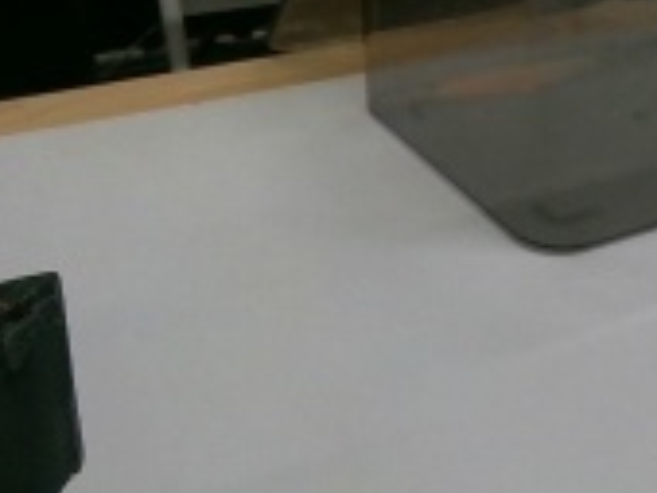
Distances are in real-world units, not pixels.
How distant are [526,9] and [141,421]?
6.88 inches

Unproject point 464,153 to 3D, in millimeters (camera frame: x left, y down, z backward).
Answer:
(-55, -37, -336)

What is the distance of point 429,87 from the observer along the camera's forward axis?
0.351m

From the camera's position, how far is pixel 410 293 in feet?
0.962

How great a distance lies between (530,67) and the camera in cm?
27.7

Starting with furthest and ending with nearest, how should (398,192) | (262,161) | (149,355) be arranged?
(262,161) → (398,192) → (149,355)

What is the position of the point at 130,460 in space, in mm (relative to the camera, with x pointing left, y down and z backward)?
(54, 59, -238)

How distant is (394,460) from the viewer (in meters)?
0.230

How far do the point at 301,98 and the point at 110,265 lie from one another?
15.9 centimetres

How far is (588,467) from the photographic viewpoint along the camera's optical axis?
0.725 feet

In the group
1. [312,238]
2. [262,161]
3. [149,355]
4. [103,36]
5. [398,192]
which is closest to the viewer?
[149,355]

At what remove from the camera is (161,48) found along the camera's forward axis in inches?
71.45

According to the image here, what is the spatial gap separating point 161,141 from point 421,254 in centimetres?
15.4

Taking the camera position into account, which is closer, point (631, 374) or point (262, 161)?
point (631, 374)

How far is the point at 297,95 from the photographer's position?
0.442m

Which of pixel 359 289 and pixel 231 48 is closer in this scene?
pixel 359 289

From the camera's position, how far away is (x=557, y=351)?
263mm

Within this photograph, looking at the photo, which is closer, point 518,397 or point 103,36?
point 518,397

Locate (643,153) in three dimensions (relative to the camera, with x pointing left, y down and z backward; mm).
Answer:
(-113, -34, -294)

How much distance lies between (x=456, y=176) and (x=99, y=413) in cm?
17.2

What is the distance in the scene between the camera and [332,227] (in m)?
0.334

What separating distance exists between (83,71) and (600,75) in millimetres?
1701

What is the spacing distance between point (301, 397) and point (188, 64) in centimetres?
161.6
